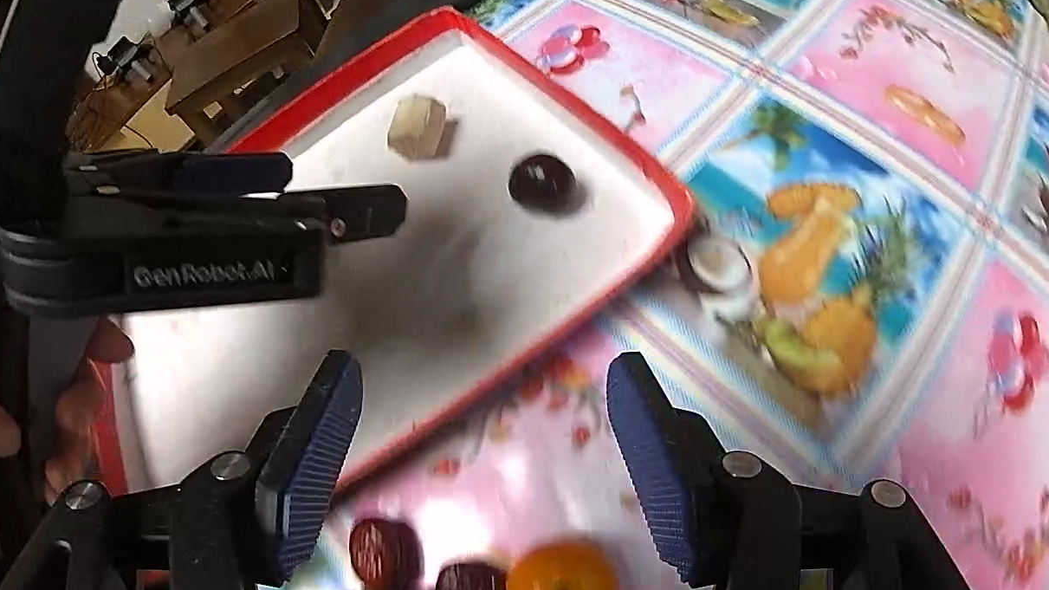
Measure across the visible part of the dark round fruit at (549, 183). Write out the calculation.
Actual size ≈ 2.7 cm
Edge pixels: (525, 209), (568, 165)
Size in pixels = √((568 − 525)² + (209 − 165)²) = 62 px
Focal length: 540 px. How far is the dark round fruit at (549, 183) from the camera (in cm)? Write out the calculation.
Depth = focal length × actual size ÷ size in pixels = 540 × 2.7 ÷ 62 = 23.5 cm
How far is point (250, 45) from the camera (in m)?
1.037
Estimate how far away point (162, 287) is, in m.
0.105
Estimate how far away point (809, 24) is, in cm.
26.1
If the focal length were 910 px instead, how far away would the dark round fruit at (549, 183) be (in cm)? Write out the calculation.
Depth = focal length × actual size ÷ size in pixels = 910 × 2.7 ÷ 62 = 39.6 cm
